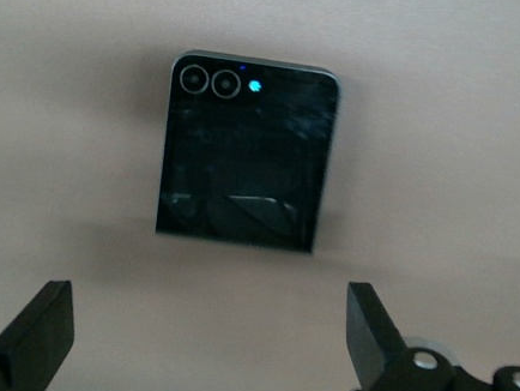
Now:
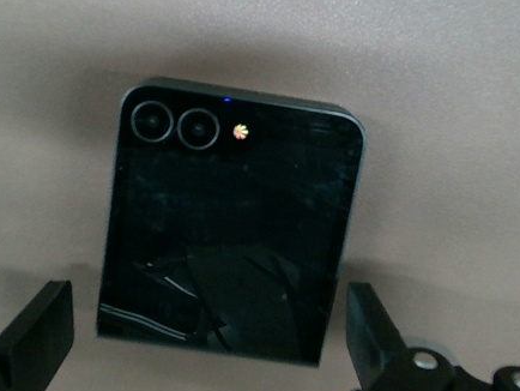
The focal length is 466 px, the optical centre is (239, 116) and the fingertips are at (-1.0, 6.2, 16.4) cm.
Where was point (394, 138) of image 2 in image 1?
[364, 97]
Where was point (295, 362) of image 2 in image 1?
[294, 251]
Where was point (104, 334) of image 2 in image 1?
[160, 229]
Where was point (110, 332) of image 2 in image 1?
[164, 228]
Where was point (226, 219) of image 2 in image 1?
[245, 147]
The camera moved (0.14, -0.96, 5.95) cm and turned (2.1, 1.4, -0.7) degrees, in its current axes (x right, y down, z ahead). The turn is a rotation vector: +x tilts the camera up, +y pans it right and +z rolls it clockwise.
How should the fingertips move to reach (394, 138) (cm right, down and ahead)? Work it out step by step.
Match in image 1: (364, 97)
Lens distortion: small
Corrected for the turn = (364, 97) rotated by (-2.1, -1.4, 0.7) degrees = (352, 116)
Parallax in x = 352 - 394 = -42 px
Pixels from centre = 352 - 239 = 113 px
Depth = (focal length * move right - pixels from centre * move ahead) / parallax = (466 * 0.14 - 113 * 5.95) / (-42) = (65.24 - 672.35) / (-42) = -607.11 / (-42) = 14.5 cm
Right of the camera = (x - centre x) * depth / focal length = (394 - 239) * 14.5 / 466 = 4.8 cm
Down from the camera = (y - centre y) * depth / focal length = (138 - 116) * 14.5 / 466 = 0.7 cm
Offset = (right, down, depth) - fingertips = (4.8, 0.7, 14.5) - (-1.0, 6.2, 16.4) = (5.8, -5.5, -1.9) cm
Would the fingertips close on that exact spot? no
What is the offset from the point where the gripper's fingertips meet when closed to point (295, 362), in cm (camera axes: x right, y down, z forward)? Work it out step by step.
Match in image 1: (294, 251)
Lens distortion: small
Corrected for the turn = (294, 251) rotated by (-2.1, -1.4, 0.7) degrees = (281, 270)
Parallax in y = 270 - 362 = -92 px
Pixels from centre = 270 - 116 = 154 px
Depth = (focal length * move down - pixels from centre * move ahead) / parallax = (466 * (-0.96) - 154 * 5.95) / (-92) = (-447.36 - 916.3) / (-92) = -1363.66 / (-92) = 14.8 cm
Right of the camera = (x - centre x) * depth / focal length = (295 - 239) * 14.8 / 466 = 1.8 cm
Down from the camera = (y - centre y) * depth / focal length = (362 - 116) * 14.8 / 466 = 7.8 cm
Offset = (right, down, depth) - fingertips = (1.8, 7.8, 14.8) - (-1.0, 6.2, 16.4) = (2.8, 1.6, -1.6) cm
Would the fingertips close on that exact spot? maybe
